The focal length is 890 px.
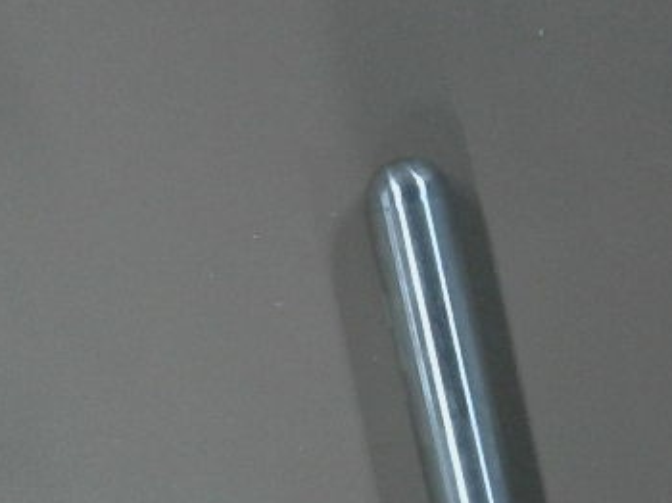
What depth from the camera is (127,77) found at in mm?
258

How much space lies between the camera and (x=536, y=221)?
268 millimetres

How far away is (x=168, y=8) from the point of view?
25.9 centimetres

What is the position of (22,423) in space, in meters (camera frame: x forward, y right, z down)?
(0.253, -0.091, 0.050)

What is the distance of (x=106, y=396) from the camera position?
10.07 inches

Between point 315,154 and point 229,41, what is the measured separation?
4.0 centimetres

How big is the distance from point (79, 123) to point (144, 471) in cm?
10.2

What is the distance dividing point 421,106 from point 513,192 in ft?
0.12

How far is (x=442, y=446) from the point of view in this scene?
0.813 feet

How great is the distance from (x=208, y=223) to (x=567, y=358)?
114mm

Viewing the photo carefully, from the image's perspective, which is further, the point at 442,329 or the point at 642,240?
the point at 642,240

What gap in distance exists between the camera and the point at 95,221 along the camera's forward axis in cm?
25.6

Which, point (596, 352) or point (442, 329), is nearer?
point (442, 329)

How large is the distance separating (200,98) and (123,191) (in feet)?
0.11

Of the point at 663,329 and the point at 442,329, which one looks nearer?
the point at 442,329

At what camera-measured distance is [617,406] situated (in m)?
0.27

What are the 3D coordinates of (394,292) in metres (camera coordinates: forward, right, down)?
(0.250, 0.016, 0.012)

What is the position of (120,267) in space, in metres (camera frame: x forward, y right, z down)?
(0.257, -0.062, 0.005)

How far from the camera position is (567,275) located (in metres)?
0.27

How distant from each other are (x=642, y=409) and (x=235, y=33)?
164 millimetres

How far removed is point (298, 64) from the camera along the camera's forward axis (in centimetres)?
26.2
